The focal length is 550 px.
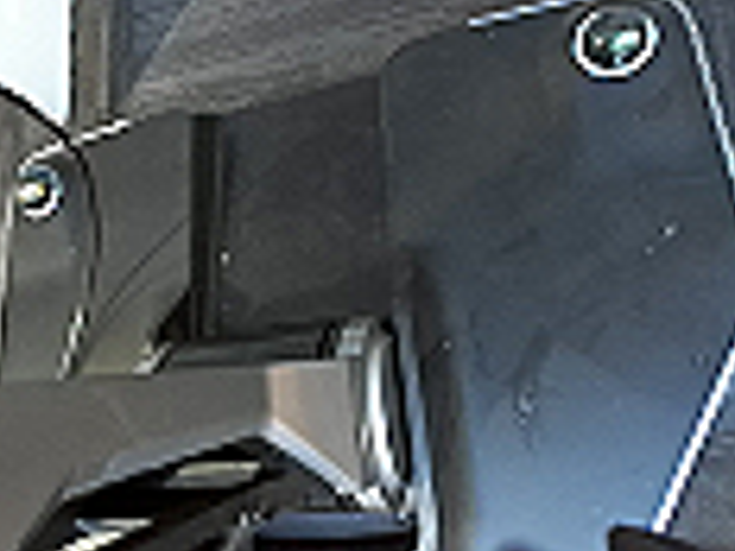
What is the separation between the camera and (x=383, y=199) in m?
0.476

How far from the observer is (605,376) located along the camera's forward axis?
14.44 inches

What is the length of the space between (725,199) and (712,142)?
0.135 ft

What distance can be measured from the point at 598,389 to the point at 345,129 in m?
0.310

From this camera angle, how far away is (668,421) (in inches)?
13.79

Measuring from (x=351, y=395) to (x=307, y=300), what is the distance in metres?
0.170

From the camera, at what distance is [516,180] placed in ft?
1.366

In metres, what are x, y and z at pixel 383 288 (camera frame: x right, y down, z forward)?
(0.012, 0.010, 0.451)

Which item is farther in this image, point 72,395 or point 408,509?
point 408,509

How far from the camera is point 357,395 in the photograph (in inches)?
12.50

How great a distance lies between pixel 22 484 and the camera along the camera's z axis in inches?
4.69

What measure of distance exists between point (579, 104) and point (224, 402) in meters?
0.344

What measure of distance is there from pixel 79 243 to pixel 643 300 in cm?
49.0

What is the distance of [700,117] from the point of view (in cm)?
39.1

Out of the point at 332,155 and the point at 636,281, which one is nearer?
the point at 636,281

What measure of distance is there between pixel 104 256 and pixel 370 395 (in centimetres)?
32.8

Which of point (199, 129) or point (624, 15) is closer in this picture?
point (624, 15)

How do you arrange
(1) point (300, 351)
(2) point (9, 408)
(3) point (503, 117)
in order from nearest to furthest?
(2) point (9, 408) → (1) point (300, 351) → (3) point (503, 117)

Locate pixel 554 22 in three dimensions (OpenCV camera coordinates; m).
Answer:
(0.144, -0.196, 0.437)

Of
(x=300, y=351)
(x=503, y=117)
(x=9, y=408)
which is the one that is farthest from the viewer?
(x=503, y=117)

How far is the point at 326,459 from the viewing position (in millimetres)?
273

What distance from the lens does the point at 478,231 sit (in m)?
0.415

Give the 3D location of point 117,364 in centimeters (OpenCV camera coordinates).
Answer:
(-22.2, 7.9, 47.8)
